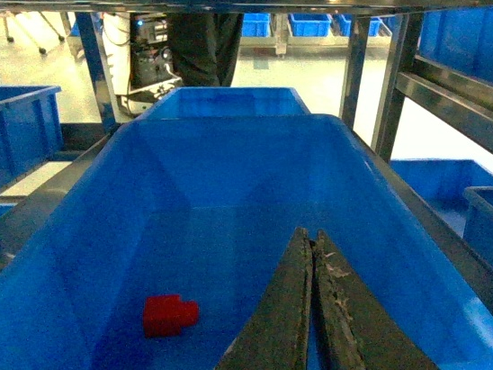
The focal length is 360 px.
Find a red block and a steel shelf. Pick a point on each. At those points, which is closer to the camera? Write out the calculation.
Red block: pixel (167, 314), depth ≈ 37.9 cm
Steel shelf: pixel (386, 93), depth ≈ 96.1 cm
Depths: 37.9 < 96.1
Closer: red block
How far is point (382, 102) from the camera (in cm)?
97.8
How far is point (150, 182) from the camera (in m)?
0.565
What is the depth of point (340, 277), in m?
0.079
